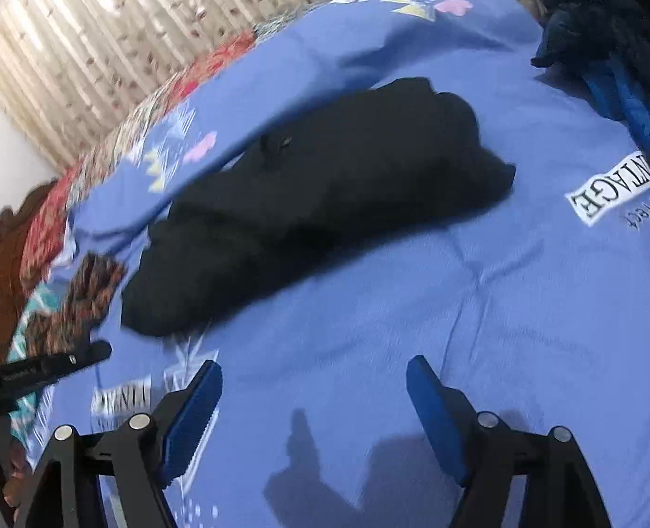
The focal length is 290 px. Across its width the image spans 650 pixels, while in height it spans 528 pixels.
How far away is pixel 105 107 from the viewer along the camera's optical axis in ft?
2.987

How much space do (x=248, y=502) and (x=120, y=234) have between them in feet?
2.016

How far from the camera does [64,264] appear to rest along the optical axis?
60.8 cm

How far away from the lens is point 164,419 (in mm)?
66

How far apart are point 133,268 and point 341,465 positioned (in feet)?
1.637

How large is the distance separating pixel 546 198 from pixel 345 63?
1.319ft

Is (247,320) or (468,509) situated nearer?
(468,509)

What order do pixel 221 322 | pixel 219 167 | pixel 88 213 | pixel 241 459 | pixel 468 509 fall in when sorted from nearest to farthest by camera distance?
pixel 468 509
pixel 241 459
pixel 221 322
pixel 219 167
pixel 88 213

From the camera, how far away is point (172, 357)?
265mm

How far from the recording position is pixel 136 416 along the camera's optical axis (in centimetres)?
6.3

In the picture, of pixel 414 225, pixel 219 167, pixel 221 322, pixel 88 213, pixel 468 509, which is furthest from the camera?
pixel 88 213

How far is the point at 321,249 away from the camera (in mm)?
215

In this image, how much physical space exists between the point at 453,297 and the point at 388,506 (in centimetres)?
12.8

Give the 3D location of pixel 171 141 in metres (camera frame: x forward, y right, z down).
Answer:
(0.507, -0.317, -0.265)

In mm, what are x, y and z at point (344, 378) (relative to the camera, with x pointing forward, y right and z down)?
(167, 13, 70)

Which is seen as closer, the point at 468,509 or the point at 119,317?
the point at 468,509

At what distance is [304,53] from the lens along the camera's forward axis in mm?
418

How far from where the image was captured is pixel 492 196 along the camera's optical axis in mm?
189

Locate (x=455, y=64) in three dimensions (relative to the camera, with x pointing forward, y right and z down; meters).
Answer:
(0.370, 0.227, -0.348)

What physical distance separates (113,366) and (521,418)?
445 millimetres

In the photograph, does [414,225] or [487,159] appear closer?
[487,159]

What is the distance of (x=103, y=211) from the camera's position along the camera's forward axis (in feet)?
1.798

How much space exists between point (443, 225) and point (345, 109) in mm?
164
